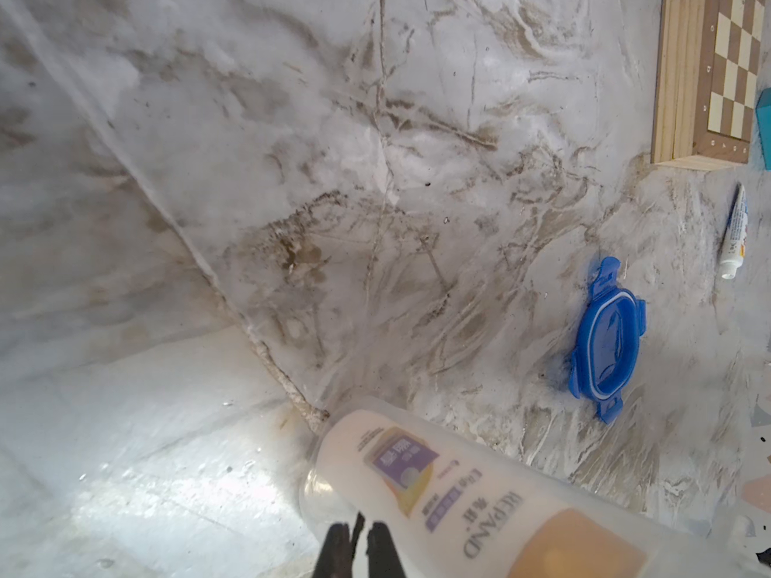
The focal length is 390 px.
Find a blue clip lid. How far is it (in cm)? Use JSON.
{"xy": [607, 338], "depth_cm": 31.6}
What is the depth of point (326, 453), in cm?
17.1
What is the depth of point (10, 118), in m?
0.113
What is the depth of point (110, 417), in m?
0.136
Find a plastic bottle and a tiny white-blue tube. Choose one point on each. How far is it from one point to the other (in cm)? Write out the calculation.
Plastic bottle: at (478, 515), depth ≈ 10.8 cm
Tiny white-blue tube: at (737, 232), depth ≈ 42.6 cm
Gap across the image ≈ 39.8 cm
Depth gap = 42.6 - 10.8 = 31.8 cm
Distance = √(gap across the image² + depth gap²) = √(39.8² + 31.8²) = 50.9 cm
